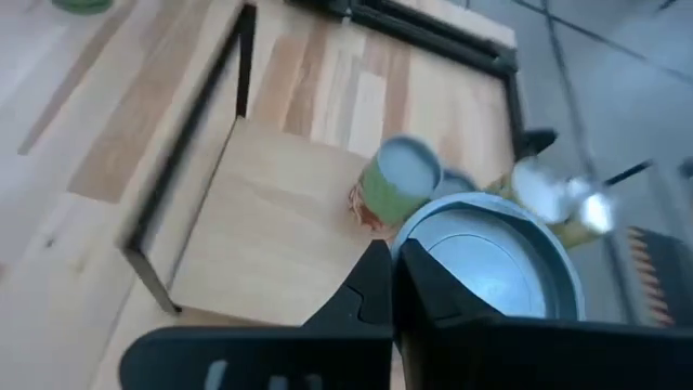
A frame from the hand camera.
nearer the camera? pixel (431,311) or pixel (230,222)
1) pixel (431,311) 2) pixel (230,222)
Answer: 1
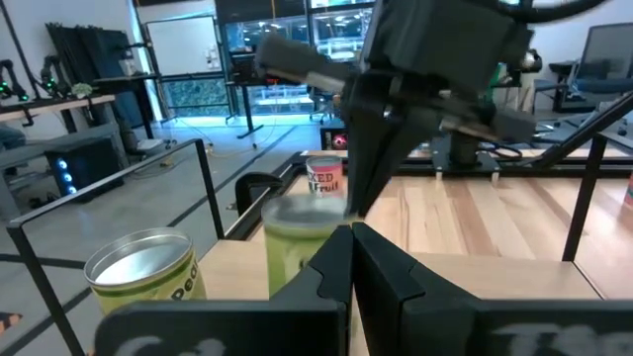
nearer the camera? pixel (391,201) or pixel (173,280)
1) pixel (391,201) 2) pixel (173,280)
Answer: 2
